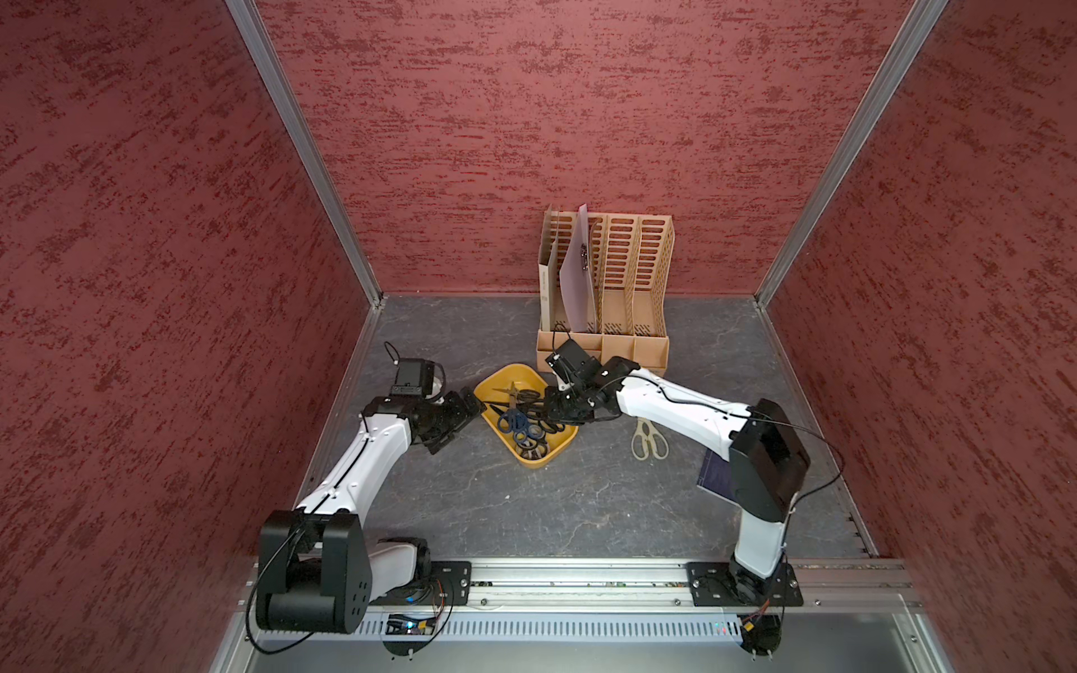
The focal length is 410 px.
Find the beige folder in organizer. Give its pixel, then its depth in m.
(546, 309), 0.963 m
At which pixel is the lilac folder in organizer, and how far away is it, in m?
(580, 309), 1.099 m
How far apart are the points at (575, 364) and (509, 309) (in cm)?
55.7
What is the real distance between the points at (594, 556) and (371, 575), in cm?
47.3
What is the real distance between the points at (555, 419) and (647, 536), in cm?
31.2
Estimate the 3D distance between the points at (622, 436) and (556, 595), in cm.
35.4
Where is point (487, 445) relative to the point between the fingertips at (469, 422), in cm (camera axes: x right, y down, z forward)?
2.8, 6.6, 6.5
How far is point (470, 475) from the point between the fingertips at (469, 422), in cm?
12.3
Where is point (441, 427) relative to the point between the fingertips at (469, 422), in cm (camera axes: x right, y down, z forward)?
-2.5, -2.0, -12.7
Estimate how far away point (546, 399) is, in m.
0.77
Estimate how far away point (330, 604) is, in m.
0.41
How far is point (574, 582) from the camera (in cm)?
77.3
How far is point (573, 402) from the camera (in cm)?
73.8
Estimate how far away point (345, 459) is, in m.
0.51
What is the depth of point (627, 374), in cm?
62.1
